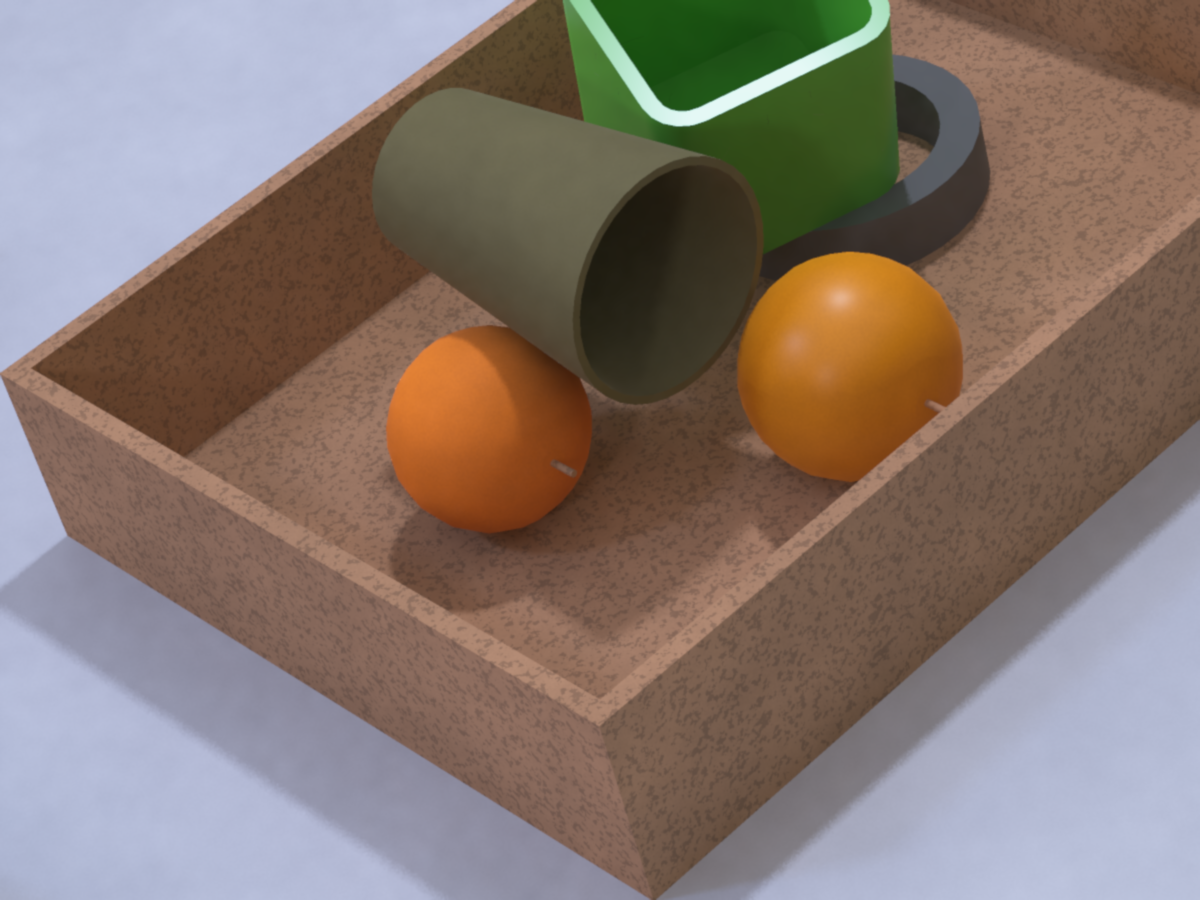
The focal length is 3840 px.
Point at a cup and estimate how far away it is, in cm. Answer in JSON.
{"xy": [545, 220], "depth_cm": 121.6}
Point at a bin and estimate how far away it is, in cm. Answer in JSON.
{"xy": [768, 127], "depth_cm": 127.8}
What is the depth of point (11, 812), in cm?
124.2
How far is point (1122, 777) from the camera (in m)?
1.145
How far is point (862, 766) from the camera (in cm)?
117.3
